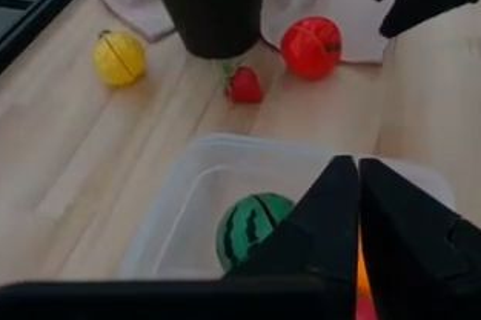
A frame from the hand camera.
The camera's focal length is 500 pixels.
If a hook dragged the yellow fruit at <119, 51> horizontally until it reached the nearer side edge of the picture, would it move right or left?
1. left 2. right
Answer: 1.
Ranked by vertical place in the image, with rank 1 nearest the top edge, which of the green striped toy watermelon or the strawberry at <245, 93> has the higher-numbered rank?
1. the strawberry 2. the green striped toy watermelon
Answer: 2.
From the camera's viewpoint, should the green striped toy watermelon be moved left or right to close the sideways gap to the yellow fruit at <119, 51>?
1. right 2. left
Answer: 2.
Should the photographer's focus distance for the green striped toy watermelon be set farther or nearer compared with that for the strawberry at <245, 93>?
1. farther 2. nearer
Answer: 2.
To stretch a string straight from the camera to one object, which needs the longer string, the green striped toy watermelon or the yellow fruit at <119, 51>?
1. the yellow fruit 2. the green striped toy watermelon
Answer: 1.
If a horizontal line sweeps down the photo from its top edge, which would it touch first, the strawberry at <245, 93> or the green striped toy watermelon?
1. the green striped toy watermelon 2. the strawberry
Answer: 2.
